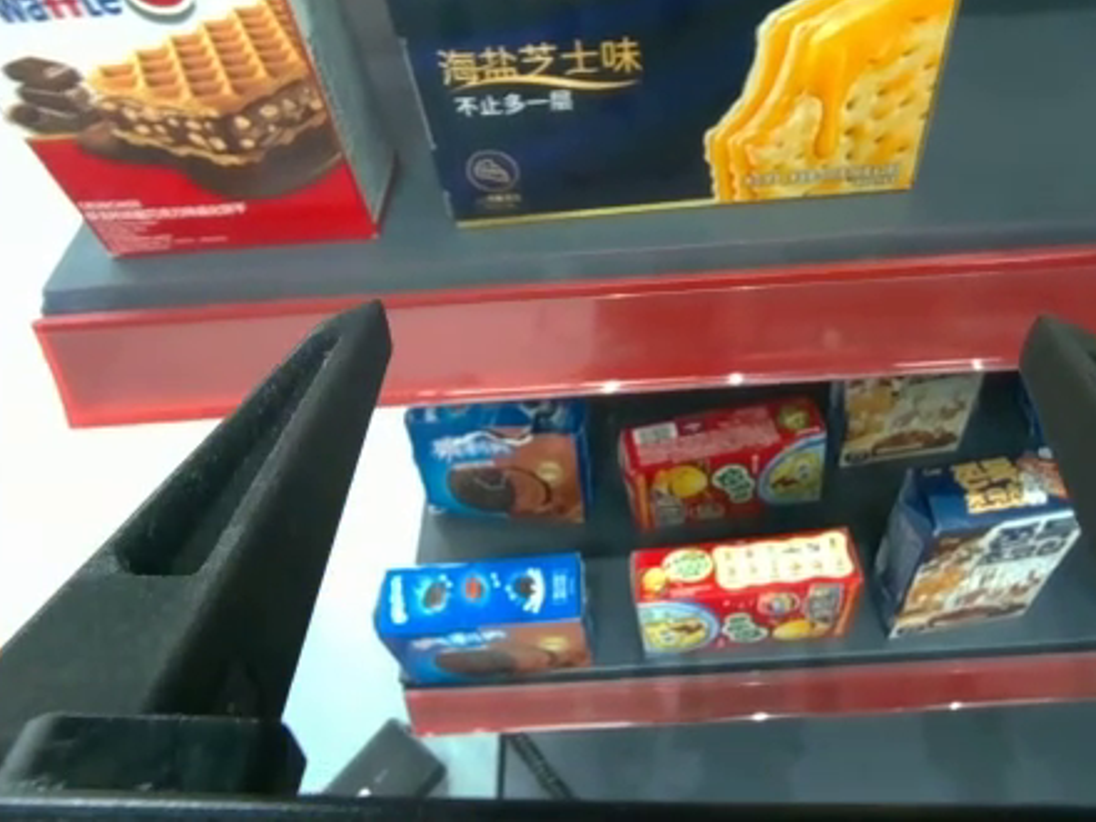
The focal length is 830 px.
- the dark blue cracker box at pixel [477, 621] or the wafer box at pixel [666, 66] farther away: the dark blue cracker box
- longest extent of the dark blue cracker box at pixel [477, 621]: 12.4 cm
